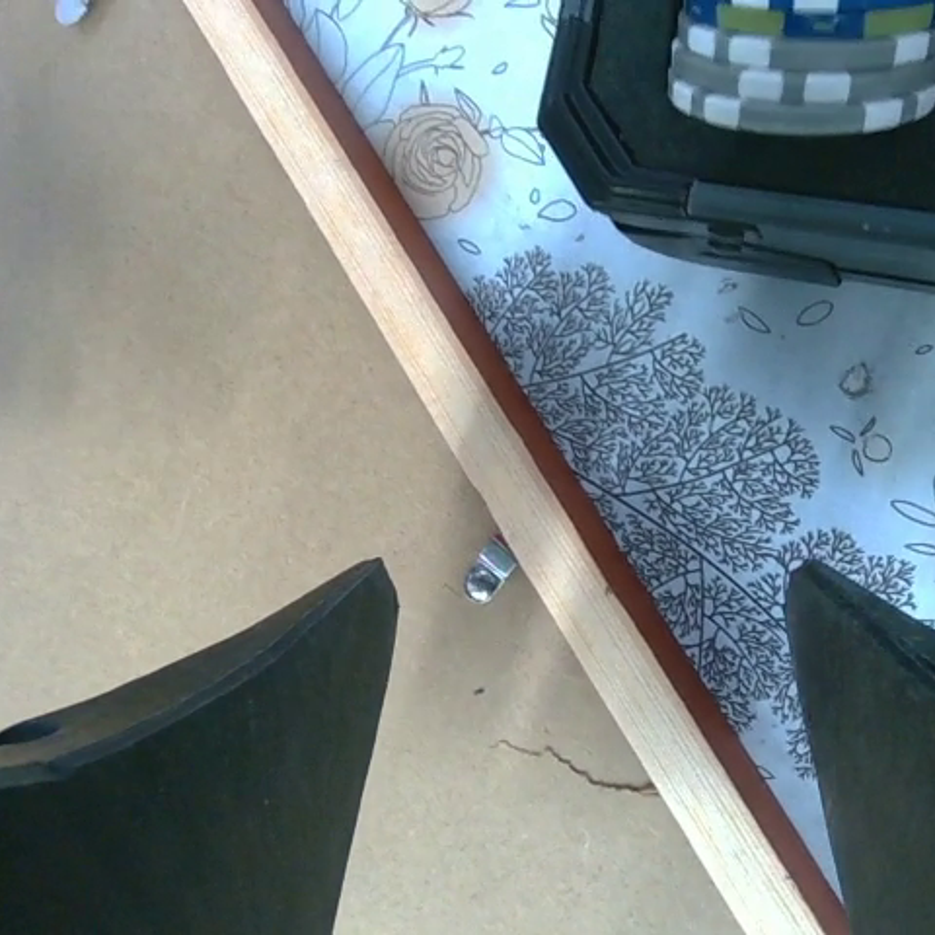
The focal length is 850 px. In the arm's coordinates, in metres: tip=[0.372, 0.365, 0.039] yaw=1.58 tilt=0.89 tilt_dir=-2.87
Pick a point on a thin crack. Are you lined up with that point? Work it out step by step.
Thin crack: pixel (604, 784)
Going straight down, the gripper lands at: (632, 559)
Gap right in the image: about -0.005 m
Gap up in the image: about -0.048 m
Image right, in the arm's axes = (cos(yaw), sin(yaw)) = (cos(1.58), sin(1.58)) = (-0.009, 1.000)
Image up, in the arm's axes = (-sin(yaw), cos(yaw)) = (-1.000, -0.009)
Move = gap right * image right + gap up * image up = -0.005 * (-0.009, 1.000) + (-0.048) * (-1.000, -0.009) = (0.048, -0.005) m
Goal = tip + move = (0.372, 0.365) + (0.048, -0.005) = (0.420, 0.360) m
Distance to move = sqrt(0.048^2 + (-0.005)^2) = 0.048 m
Lined up (within 0.02 m)? 0.048 >= 0.02, so no
